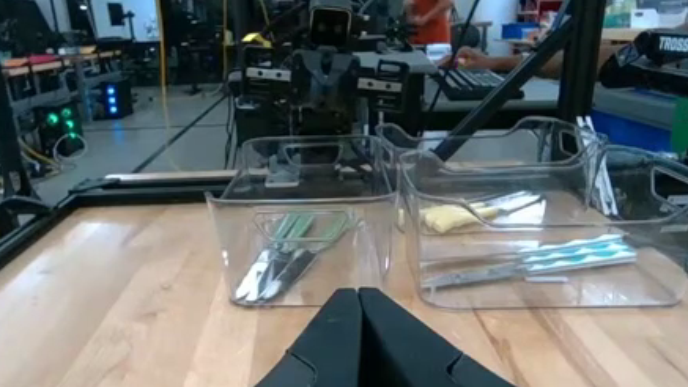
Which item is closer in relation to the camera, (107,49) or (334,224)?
(334,224)

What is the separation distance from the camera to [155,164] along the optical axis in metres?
3.907

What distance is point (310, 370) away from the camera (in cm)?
6.8

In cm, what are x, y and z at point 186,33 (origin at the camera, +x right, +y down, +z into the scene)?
(-140.5, -141.2, 454.9)

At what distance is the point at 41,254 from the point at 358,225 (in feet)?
1.317

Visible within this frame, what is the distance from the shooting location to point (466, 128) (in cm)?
77.2

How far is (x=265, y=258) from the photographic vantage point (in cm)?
43.7

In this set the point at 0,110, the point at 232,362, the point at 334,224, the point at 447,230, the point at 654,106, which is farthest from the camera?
the point at 0,110

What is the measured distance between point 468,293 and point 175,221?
0.398 m

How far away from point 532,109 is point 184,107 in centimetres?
458.3

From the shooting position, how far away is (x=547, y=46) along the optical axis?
729 millimetres

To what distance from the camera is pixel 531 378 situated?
1.178 feet

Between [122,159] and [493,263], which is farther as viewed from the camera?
[122,159]

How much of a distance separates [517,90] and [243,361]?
0.559m

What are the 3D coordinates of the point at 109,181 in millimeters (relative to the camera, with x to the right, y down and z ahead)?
(-376, -19, 794)

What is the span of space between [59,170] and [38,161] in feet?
0.746

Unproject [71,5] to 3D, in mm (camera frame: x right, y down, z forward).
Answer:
(-2529, -1741, 4679)

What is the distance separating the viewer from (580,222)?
64.6 cm

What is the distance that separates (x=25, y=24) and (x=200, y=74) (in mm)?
1556

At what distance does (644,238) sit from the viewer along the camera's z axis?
52.5 cm

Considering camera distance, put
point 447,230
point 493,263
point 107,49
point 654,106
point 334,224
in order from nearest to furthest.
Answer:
1. point 334,224
2. point 493,263
3. point 447,230
4. point 654,106
5. point 107,49

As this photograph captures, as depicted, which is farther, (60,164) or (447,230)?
(60,164)

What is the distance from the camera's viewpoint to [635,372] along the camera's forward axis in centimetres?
36.5
